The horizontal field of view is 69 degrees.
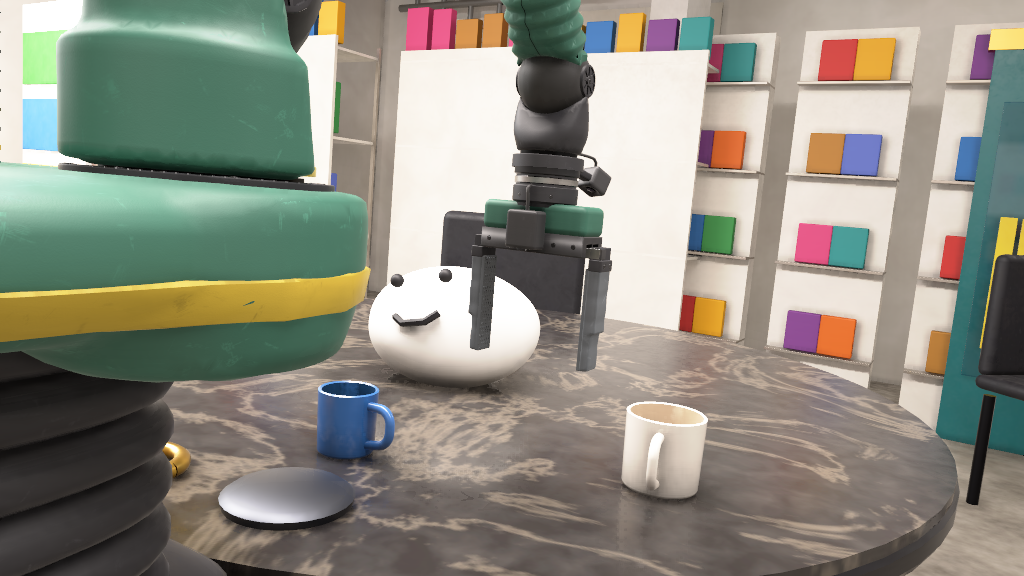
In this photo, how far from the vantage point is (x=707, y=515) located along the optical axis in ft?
2.539

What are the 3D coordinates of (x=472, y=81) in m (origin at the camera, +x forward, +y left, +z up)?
(4.639, 0.247, 1.293)

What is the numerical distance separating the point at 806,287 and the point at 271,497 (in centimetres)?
400.1

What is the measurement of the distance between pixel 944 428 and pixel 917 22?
269.9 centimetres

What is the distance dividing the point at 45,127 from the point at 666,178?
3251 millimetres

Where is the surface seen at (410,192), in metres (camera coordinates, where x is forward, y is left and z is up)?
(4.950, 0.678, 0.638)

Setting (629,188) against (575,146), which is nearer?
(575,146)

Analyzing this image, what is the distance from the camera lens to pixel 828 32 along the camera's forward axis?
13.358 ft

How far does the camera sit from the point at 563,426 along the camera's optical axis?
1.039 m

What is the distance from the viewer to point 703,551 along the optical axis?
27.20 inches

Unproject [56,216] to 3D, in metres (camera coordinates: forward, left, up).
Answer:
(0.254, 0.156, 0.024)

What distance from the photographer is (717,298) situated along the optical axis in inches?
176.45

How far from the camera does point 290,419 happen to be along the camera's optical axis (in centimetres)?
97.1

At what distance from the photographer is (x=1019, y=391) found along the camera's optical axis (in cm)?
272.9

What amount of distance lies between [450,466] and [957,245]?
3.772 meters

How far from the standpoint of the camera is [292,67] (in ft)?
1.133

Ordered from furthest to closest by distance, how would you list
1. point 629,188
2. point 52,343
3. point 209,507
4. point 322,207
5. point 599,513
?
point 629,188 > point 599,513 > point 209,507 > point 322,207 > point 52,343

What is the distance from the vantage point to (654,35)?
4.299 m

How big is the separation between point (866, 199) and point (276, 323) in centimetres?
423.9

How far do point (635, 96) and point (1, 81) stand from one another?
3798 millimetres

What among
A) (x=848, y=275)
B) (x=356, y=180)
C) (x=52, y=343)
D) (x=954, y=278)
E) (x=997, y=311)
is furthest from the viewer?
(x=356, y=180)

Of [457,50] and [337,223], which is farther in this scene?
[457,50]
